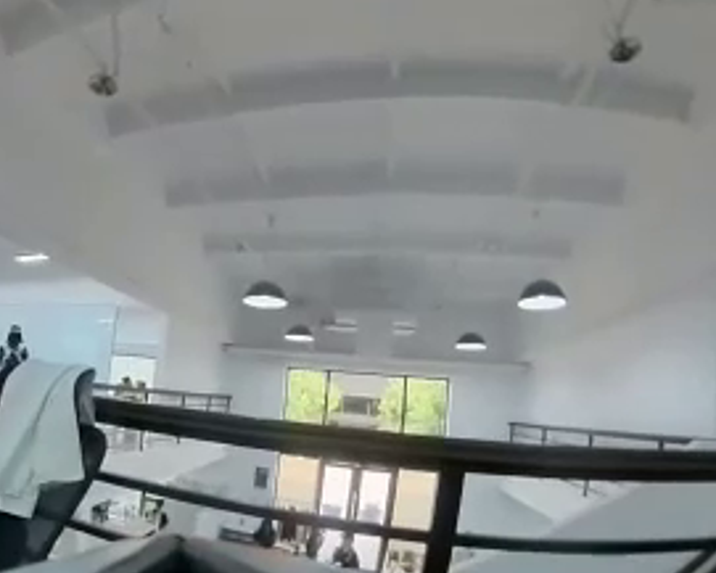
Relative to the camera, the surface at x=228, y=106 sits at a depth of 11.2 feet.
The camera sees the surface at x=289, y=172 at a depth of 15.5 feet.
In camera coordinates, the surface at x=442, y=323 has a depth of 21.8 feet.
Depth-wise, of the surface at x=421, y=120 and the surface at x=368, y=344, the nearer is the surface at x=421, y=120.
The surface at x=305, y=48 and the surface at x=492, y=355 sit about 16.7 feet from each other.
The distance of the surface at x=421, y=120 from the surface at x=442, y=323 is about 11.6 feet.
